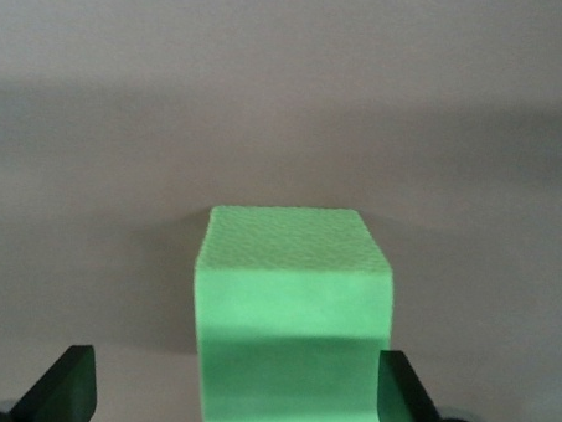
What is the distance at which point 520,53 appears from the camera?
17.2 cm

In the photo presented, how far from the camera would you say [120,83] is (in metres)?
0.173

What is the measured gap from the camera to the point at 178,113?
0.178 meters

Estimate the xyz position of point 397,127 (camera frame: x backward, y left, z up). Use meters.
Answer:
(-0.182, -0.044, 0.032)

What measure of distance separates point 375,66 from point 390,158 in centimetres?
3.6

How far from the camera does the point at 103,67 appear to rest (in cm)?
17.1

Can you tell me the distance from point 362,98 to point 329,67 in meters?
0.017

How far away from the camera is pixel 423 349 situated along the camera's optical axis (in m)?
0.223

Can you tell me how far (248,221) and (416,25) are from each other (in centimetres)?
9.2

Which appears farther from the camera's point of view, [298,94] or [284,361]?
[298,94]

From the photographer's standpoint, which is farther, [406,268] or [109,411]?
[109,411]

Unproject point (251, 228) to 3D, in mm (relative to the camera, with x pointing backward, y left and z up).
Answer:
(-170, 11, -6)

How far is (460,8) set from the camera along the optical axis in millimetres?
166

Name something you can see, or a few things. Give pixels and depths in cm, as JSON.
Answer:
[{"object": "green block", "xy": [293, 317], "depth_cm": 14.2}]

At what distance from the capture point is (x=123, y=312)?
0.212 meters

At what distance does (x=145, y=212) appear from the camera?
19.4 centimetres

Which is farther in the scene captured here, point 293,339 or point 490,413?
point 490,413

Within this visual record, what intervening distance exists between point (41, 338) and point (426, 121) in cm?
19.1
